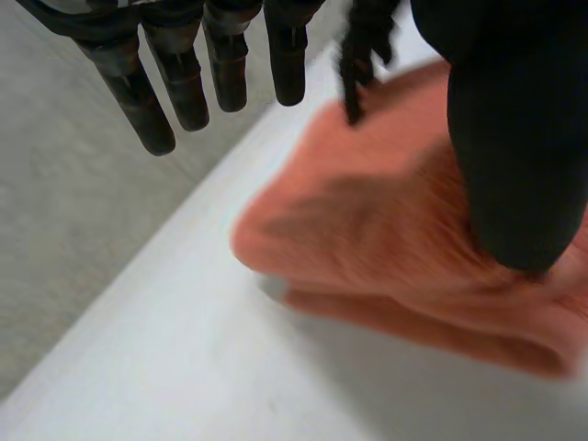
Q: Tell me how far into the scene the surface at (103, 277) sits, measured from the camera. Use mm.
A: 622 millimeters
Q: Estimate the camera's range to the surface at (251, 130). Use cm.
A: 71.2 centimeters
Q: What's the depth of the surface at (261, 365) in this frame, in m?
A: 0.232 meters
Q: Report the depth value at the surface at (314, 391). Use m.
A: 0.192 meters
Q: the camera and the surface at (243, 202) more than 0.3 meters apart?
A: yes
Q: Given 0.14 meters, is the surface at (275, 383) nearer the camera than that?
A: no
